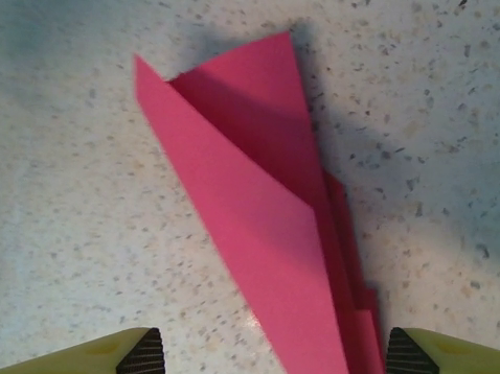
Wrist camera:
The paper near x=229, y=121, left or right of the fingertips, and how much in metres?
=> 0.018m to the left.
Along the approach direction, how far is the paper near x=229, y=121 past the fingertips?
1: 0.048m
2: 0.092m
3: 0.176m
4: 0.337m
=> 2
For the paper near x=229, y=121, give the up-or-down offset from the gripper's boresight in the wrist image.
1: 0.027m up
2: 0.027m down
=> 1
